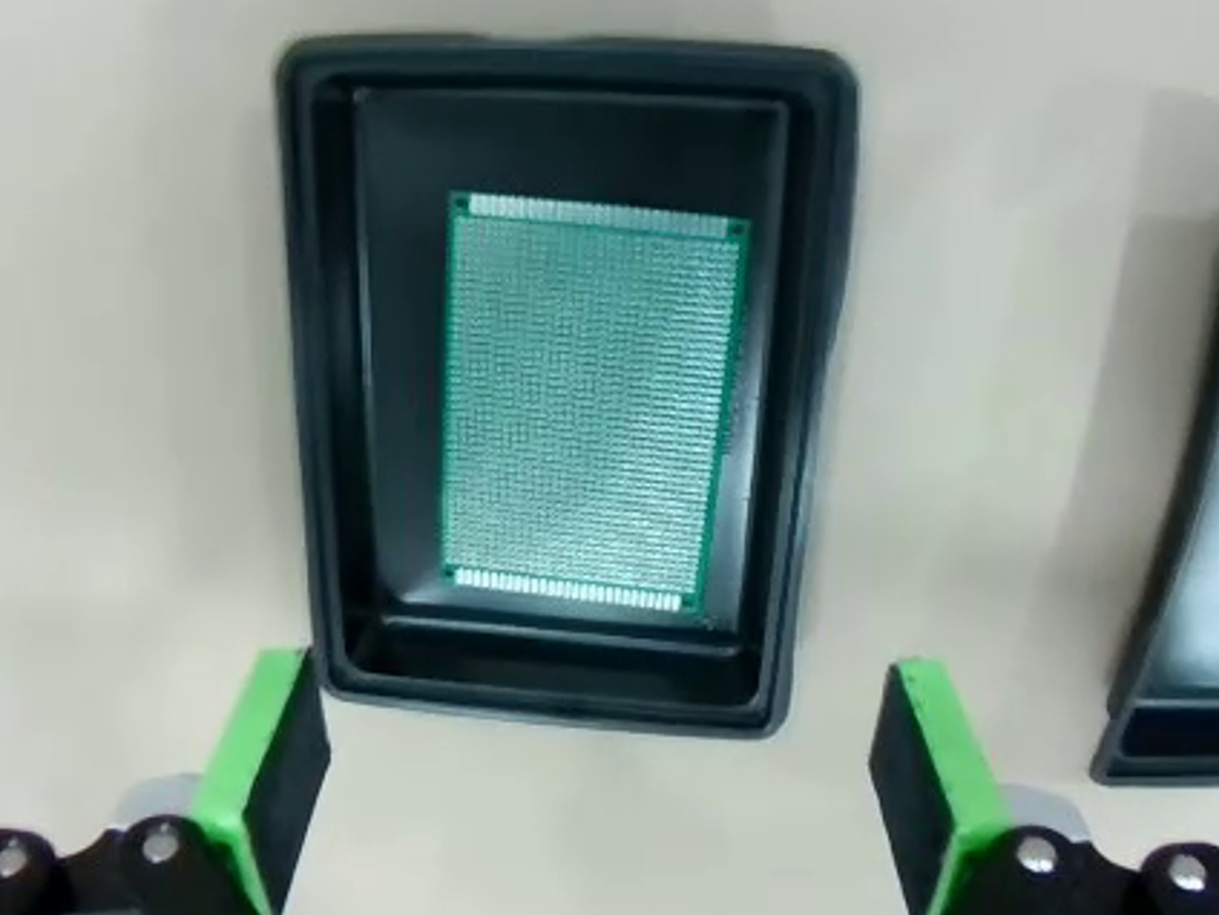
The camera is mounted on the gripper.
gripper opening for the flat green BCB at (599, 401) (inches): 3.2
